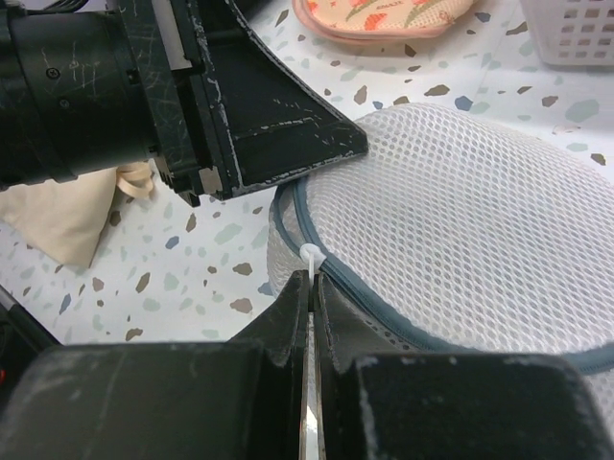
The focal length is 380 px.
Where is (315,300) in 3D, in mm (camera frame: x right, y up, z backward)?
(0, -21, -125)

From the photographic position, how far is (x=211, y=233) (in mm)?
342

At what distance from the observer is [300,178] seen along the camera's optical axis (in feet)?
0.61

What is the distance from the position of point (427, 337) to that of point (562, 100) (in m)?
0.22

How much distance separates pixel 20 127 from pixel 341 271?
0.12 m

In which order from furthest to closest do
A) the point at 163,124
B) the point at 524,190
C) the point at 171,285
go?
the point at 171,285
the point at 524,190
the point at 163,124

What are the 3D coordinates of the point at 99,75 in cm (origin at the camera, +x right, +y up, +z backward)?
(-7.3, 5.5, -12.7)

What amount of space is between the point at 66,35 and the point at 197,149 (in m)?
0.06

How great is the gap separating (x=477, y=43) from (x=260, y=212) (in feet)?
0.75

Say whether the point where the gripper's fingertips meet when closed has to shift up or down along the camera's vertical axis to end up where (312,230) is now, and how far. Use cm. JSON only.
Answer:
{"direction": "up", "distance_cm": 2.0}

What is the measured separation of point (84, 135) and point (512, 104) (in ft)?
0.91

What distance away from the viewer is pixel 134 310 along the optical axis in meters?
0.34

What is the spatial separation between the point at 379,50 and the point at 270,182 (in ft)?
0.83

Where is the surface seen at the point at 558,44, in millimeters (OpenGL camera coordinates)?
(161, 126, -246)

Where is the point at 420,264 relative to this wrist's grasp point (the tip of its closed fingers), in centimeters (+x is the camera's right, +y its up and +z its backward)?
(4.7, 0.6, -1.3)

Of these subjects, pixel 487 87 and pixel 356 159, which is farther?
pixel 487 87

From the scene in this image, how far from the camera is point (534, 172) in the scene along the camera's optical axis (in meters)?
0.18

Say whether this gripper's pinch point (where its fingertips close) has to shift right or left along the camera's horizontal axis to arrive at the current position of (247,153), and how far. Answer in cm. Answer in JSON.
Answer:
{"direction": "left", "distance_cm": 2.7}

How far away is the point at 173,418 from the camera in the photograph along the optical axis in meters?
0.03

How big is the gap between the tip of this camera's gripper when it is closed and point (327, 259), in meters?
0.01

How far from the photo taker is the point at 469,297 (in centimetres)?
15.4

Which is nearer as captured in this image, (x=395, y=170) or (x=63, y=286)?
(x=395, y=170)

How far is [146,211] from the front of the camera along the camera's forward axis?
388 millimetres

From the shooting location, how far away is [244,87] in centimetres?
16.0

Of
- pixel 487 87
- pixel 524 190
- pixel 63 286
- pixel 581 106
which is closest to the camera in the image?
pixel 524 190

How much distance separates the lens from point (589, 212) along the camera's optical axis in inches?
6.67

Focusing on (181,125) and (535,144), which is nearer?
(181,125)
